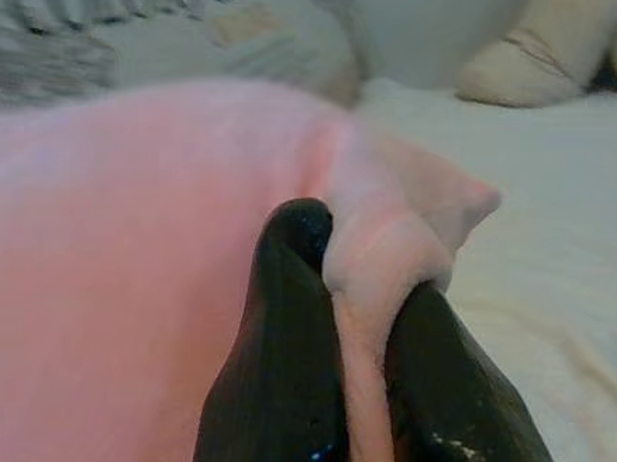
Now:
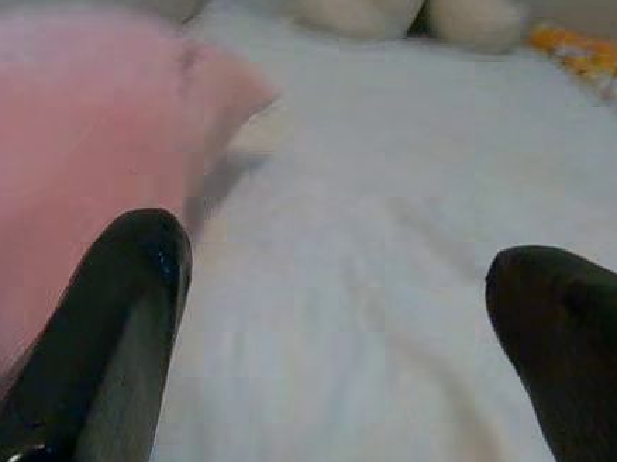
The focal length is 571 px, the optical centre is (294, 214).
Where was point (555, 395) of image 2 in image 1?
on the gripper
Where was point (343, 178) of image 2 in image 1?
[510, 308]
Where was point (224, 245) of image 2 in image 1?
hidden
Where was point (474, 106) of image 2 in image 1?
out of view
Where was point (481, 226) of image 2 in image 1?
out of view
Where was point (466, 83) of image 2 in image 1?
out of view
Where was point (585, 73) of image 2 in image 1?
out of view
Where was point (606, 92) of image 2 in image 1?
out of view
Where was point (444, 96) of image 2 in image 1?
out of view
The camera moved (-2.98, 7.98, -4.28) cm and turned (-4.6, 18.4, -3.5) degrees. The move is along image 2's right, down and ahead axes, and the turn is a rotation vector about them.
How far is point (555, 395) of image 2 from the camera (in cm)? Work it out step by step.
In image 1: it moves with the camera, so can't triangulate
Depth by eye ≈ 8.2 cm
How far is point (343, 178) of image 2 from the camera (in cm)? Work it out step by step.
In image 1: (510, 308)
Lens distortion: small
With the camera's turn undone = (510, 308) rotated by (4.6, -18.4, 3.5) degrees = (312, 263)
Disparity in y = 263 − 178 = 85 px
Pixels from centre = 263 − 214 = 49 px
Depth = (focal length × move down − pixels from centre × move ahead) / disparity = (571 × 7.98 − 49 × (-4.28)) / 85 = (4556.58 − (-209.72)) / 85 = 4766.3 / 85 = 56.1 cm
